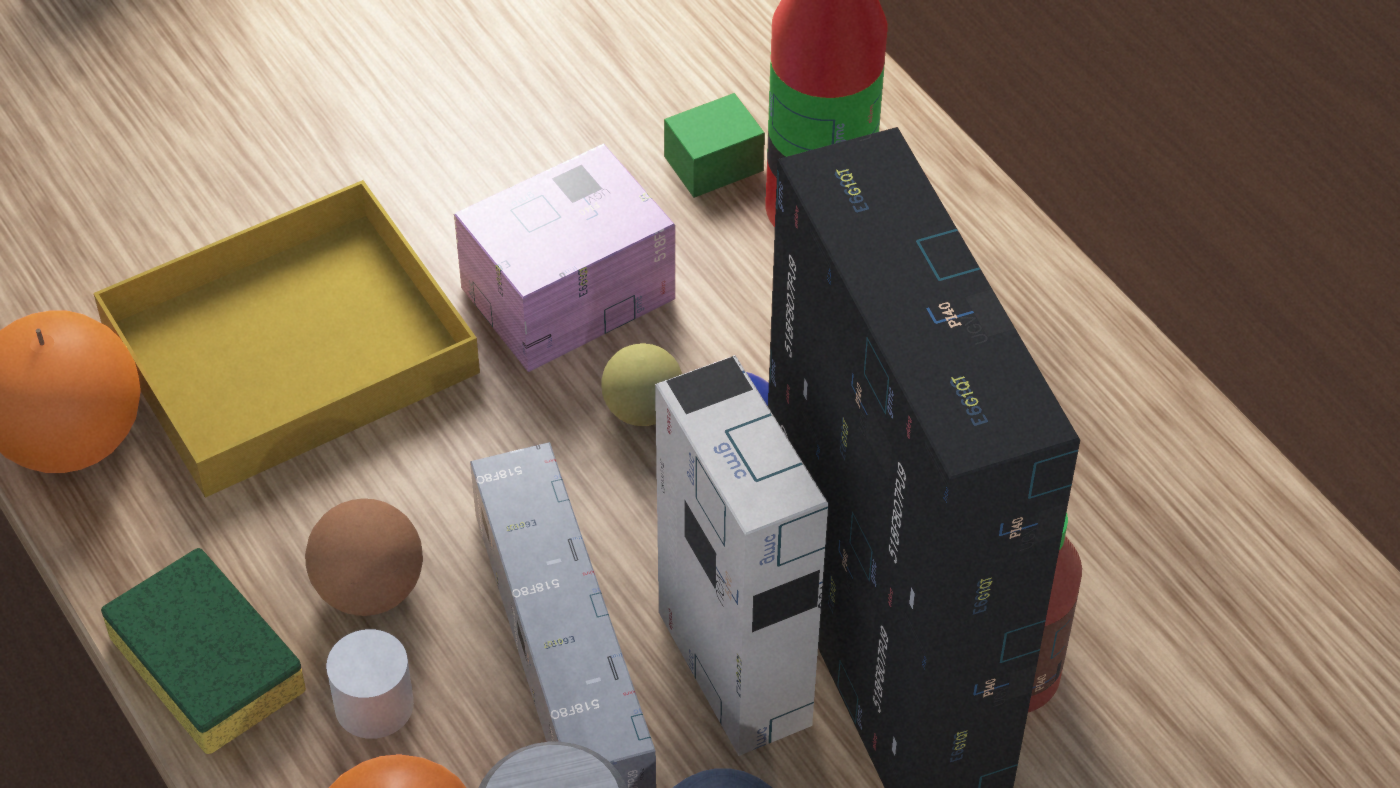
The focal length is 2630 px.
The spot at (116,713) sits 7.7 ft from the camera.
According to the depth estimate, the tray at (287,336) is 4.6 ft from the camera.
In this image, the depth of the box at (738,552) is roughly 3.7 ft.
